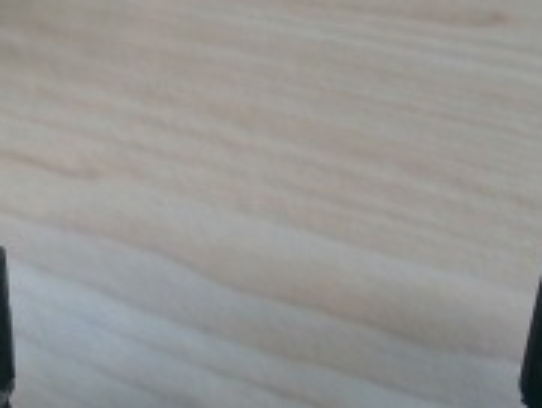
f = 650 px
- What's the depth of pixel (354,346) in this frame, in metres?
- It's 0.131 metres away.
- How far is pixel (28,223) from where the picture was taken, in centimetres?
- It's 14.2 centimetres away.
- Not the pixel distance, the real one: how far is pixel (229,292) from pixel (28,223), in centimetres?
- 4.8 centimetres or so.
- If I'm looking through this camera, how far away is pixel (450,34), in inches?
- The depth is 7.7 inches.
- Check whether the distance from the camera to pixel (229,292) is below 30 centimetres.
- yes
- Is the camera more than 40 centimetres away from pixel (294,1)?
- no
